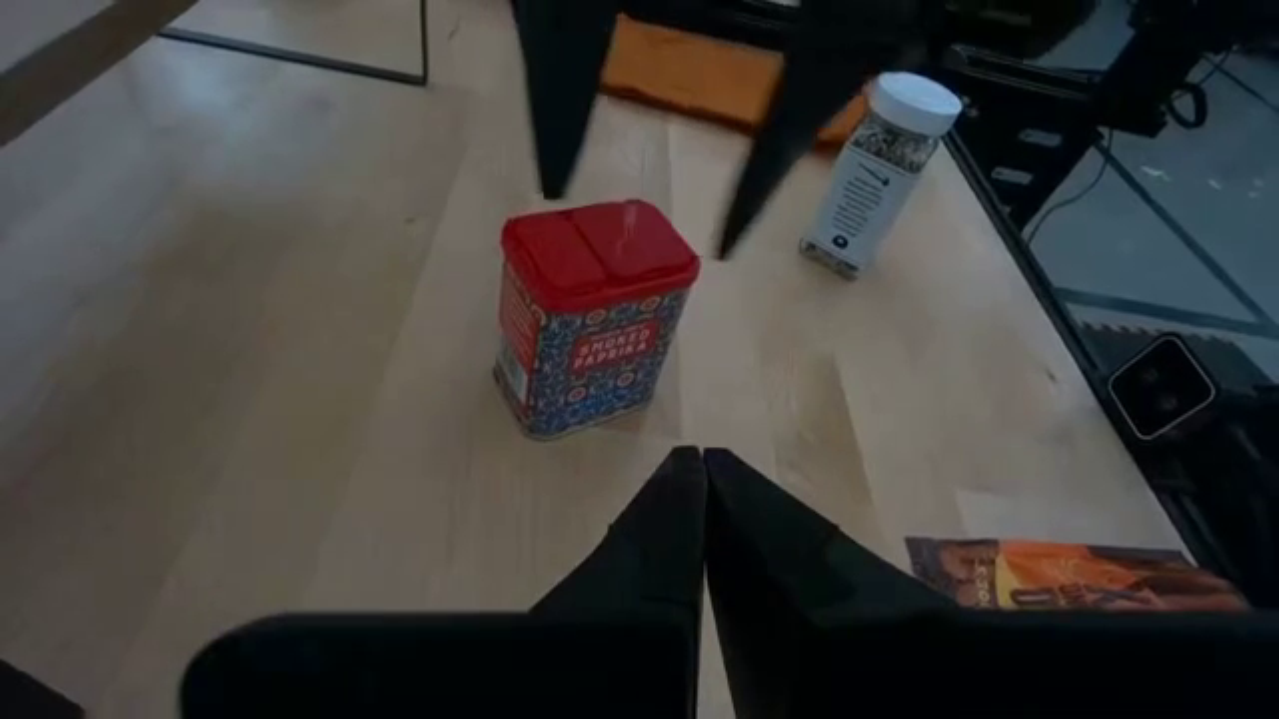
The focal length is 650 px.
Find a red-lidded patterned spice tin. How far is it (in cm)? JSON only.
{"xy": [594, 316], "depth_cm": 22.5}
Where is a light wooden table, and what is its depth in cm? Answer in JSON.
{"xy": [242, 360], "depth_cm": 26.6}
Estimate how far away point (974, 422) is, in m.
0.331
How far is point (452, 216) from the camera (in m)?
0.356
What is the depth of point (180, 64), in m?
0.401
